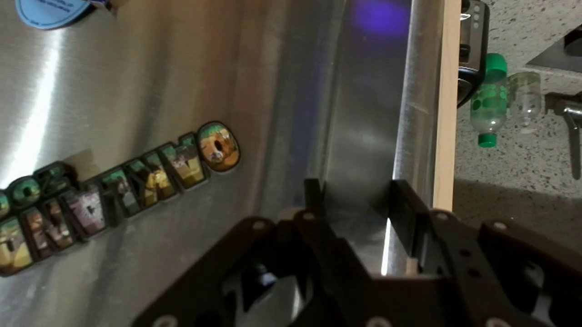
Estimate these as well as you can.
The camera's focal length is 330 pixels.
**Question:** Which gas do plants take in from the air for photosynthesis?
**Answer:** Carbon dioxide

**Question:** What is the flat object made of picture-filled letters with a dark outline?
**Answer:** A souvenir magnet

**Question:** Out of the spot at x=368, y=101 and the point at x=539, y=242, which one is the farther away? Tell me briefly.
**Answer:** Farther: the spot at x=368, y=101

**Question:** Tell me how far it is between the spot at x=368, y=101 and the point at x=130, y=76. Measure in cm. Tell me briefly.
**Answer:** ~15.6 cm

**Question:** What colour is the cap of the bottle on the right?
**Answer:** Green

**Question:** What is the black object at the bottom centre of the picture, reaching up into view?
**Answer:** A robot gripper

